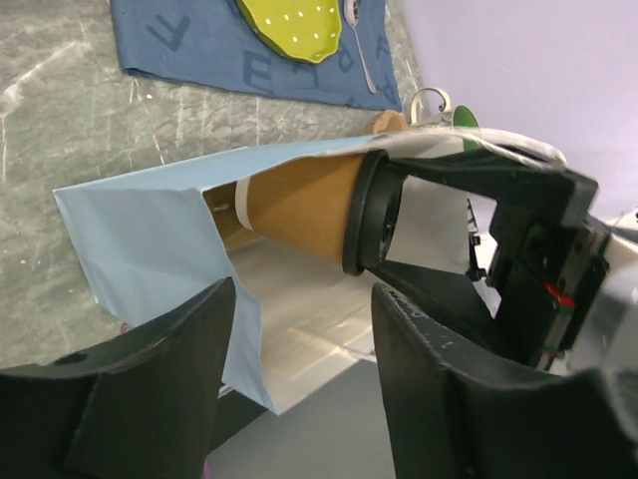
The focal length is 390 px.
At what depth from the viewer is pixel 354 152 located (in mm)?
236

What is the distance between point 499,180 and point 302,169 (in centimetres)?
11.7

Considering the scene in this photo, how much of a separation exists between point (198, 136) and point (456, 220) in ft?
1.032

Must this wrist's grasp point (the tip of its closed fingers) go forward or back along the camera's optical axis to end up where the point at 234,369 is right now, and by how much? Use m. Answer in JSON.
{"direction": "forward", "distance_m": 0.042}

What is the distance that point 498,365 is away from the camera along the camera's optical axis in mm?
73

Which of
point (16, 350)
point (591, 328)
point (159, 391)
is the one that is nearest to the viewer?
point (159, 391)

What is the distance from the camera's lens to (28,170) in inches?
13.50

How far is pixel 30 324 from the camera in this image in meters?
0.331

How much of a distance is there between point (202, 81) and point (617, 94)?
0.648 metres

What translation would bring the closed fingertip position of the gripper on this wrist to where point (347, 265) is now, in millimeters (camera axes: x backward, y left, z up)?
(-99, -25, 3)

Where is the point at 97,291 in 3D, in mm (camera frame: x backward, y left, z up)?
(-352, 201, -45)

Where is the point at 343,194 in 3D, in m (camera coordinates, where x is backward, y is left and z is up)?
(-0.236, -0.016, 0.029)

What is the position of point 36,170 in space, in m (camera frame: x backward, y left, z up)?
(-0.347, 0.253, 0.065)

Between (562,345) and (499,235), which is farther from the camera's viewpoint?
(499,235)

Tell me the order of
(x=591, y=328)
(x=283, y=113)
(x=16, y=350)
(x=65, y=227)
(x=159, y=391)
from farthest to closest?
1. (x=283, y=113)
2. (x=65, y=227)
3. (x=16, y=350)
4. (x=591, y=328)
5. (x=159, y=391)

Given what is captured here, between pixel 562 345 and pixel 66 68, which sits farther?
pixel 66 68

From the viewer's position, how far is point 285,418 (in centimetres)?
48.7

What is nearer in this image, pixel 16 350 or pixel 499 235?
pixel 499 235

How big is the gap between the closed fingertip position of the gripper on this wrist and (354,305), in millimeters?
141

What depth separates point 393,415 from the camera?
0.105 meters

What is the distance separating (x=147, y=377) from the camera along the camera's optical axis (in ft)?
0.243

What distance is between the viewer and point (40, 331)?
0.336 metres

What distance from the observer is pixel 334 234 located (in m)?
0.241

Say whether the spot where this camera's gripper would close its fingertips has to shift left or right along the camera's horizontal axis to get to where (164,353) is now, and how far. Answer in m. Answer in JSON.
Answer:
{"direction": "left", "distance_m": 0.026}

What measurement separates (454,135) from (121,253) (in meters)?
0.230

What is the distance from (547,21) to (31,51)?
0.758m

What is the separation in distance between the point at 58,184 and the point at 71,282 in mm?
92
